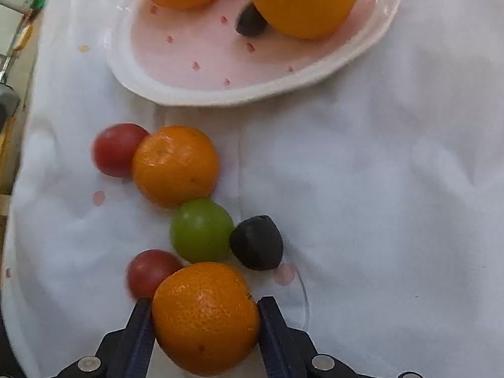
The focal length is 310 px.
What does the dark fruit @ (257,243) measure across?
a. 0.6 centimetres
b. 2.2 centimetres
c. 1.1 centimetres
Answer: b
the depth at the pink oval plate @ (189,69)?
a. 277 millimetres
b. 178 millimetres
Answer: b
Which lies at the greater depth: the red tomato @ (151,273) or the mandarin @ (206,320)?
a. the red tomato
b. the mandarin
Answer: a
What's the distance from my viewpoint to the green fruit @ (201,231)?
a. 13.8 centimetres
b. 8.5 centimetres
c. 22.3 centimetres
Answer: a
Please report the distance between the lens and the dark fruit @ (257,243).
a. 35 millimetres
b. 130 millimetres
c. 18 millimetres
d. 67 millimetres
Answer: b
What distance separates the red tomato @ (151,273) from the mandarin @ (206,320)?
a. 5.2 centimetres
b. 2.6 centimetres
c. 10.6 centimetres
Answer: a
